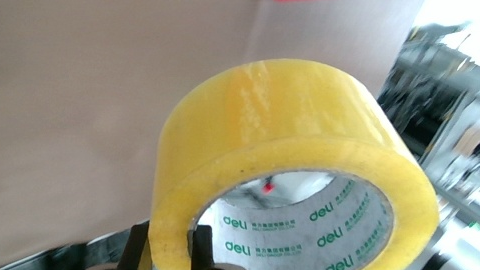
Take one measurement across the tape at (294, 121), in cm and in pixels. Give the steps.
True size: about 9.8 cm
Edge pixels: (156, 172), (430, 185)
Apparent size = sqrt((430 - 156)^2 + (185 - 172)^2) = 274 px
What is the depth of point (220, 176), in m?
0.13
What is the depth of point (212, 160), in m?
0.12
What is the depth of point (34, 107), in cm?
62.0
